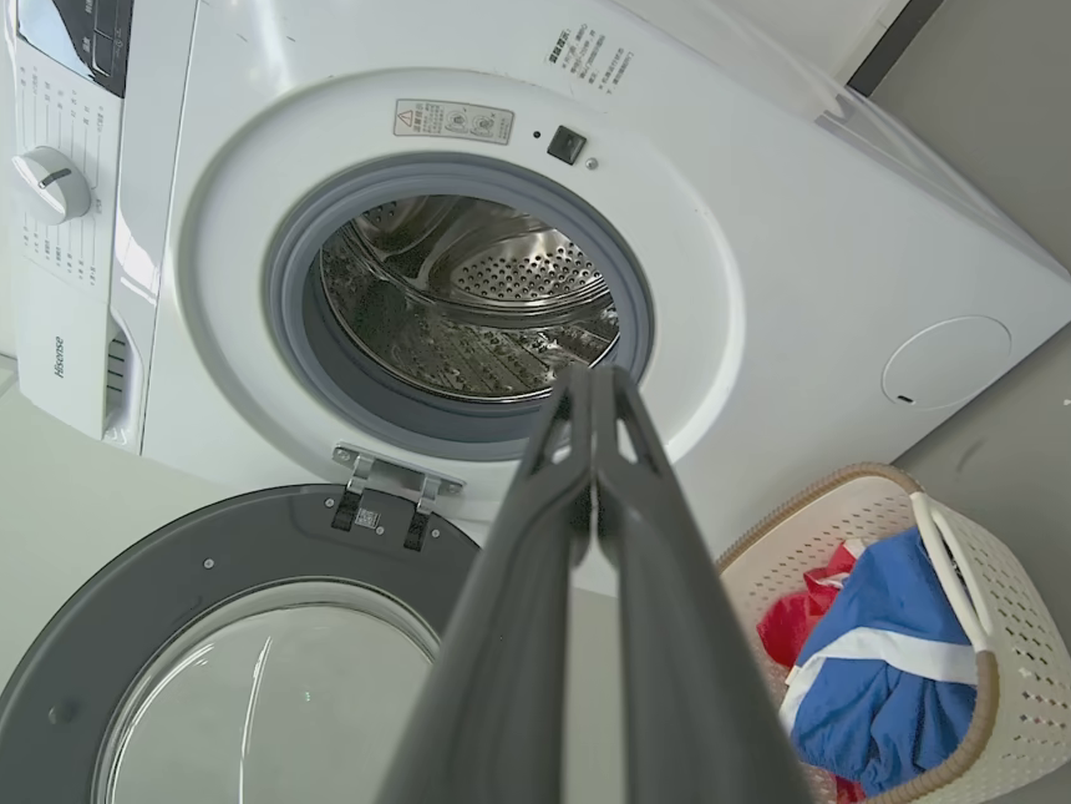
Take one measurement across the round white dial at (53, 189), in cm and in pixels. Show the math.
Physical size ≈ 5.3 cm
Edge pixels: (37, 147), (65, 219)
Size in the image = √((65 - 37)² + (219 - 147)²) = 77 px
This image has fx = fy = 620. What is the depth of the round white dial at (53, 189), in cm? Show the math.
Distance from the camera = focal length · physical size / size in the image = 620 · 5.3 / 77 = 42.7 cm
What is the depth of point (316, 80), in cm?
38.8
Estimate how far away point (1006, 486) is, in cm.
54.7
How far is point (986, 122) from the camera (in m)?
0.723
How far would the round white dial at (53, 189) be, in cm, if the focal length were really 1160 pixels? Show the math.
Distance from the camera = focal length · physical size / size in the image = 1160 · 5.3 / 77 = 79.8 cm
